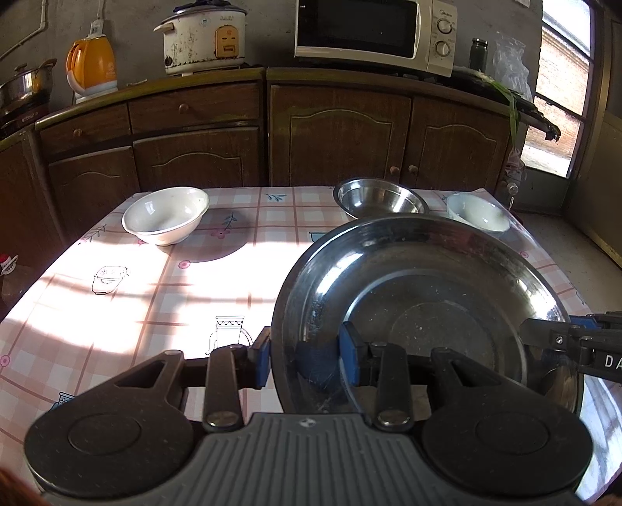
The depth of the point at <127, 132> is 0.64 m.
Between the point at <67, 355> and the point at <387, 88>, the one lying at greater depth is the point at <387, 88>.
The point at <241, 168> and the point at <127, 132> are 0.36 m apart.
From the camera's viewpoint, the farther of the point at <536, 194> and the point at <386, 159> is the point at <536, 194>.
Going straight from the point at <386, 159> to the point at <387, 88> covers 0.21 m.
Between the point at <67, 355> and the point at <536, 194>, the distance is 2.45 m.
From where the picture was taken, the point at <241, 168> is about 0.76 m away.
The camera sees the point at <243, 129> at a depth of 0.69 m.
